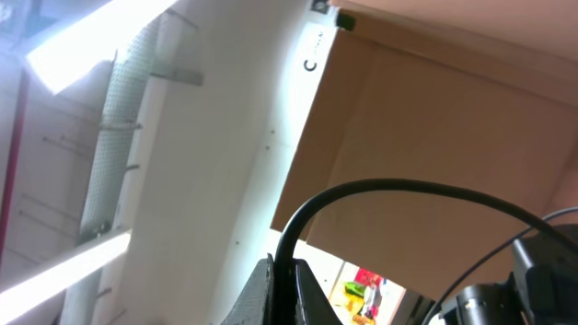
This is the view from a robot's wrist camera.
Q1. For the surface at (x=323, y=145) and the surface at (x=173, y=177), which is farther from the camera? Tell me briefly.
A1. The surface at (x=173, y=177) lies farther out.

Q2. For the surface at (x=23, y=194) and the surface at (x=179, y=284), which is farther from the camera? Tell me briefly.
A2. The surface at (x=179, y=284) lies farther out.

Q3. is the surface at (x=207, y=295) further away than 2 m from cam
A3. Yep

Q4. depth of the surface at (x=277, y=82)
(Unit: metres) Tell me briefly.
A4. Roughly 2.40 m.

